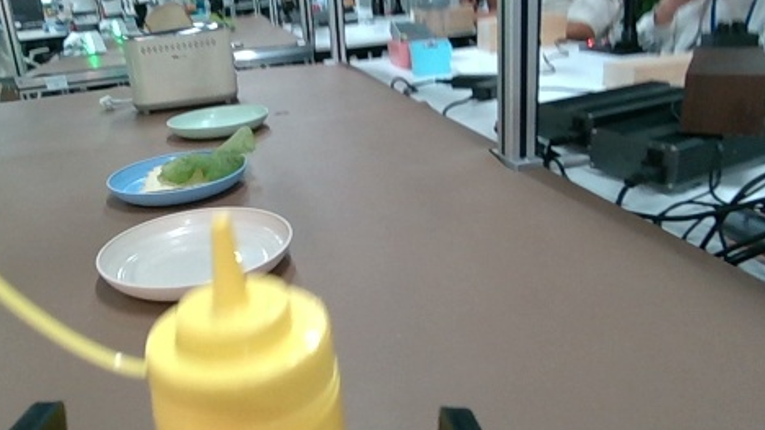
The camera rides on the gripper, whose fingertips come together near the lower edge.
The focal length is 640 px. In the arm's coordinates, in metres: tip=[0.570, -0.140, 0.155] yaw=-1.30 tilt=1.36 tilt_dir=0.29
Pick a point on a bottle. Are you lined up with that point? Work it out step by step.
Bottle: pixel (242, 371)
Spot straight below the gripper: below the picture
Gap right in the picture ≈ -0.005 m
Gap up in the picture ≈ 0.017 m
Picture right, in the arm's axes = (cos(yaw), sin(yaw)) = (cos(-1.30), sin(-1.30)) = (0.267, -0.964)
Picture up, in the arm's axes = (-sin(yaw), cos(yaw)) = (0.964, 0.267)
Move = gap right * picture right + gap up * picture up = -0.005 * (0.267, -0.964) + 0.017 * (0.964, 0.267) = (0.015, 0.009) m
Goal = tip + move = (0.570, -0.140) + (0.015, 0.009) = (0.585, -0.131) m
Distance to move = sqrt(0.015^2 + 0.009^2) = 0.017 m
Lined up (within 0.02 m)? 0.017 < 0.02, so yes
